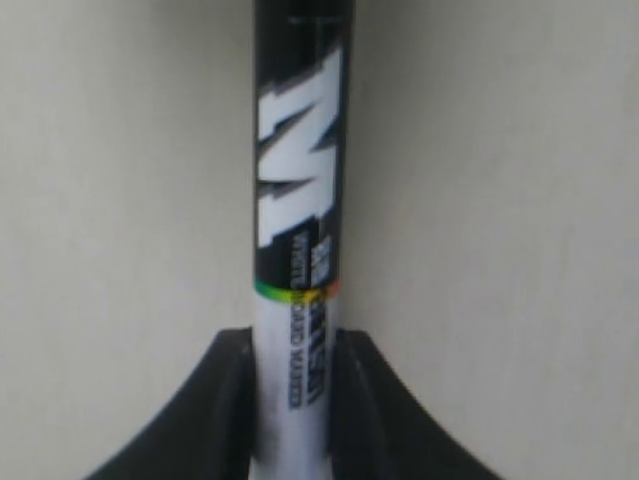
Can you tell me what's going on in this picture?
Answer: A black and white whiteboard marker stands out against a plain pale surface, with its lower end between two dark gripper fingers.
hey which is further back, the spot at pixel x=71, y=43 or the slim smooth marker located at x=298, y=162
Answer in JSON.
Answer: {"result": "spot at pixel x=71, y=43"}
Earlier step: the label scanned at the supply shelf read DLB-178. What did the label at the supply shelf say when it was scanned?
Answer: The label read DLB-178.
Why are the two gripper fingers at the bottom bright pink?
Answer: They're black, not pink.
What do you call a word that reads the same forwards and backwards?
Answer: It is called a palindrome.
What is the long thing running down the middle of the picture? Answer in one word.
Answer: Marker
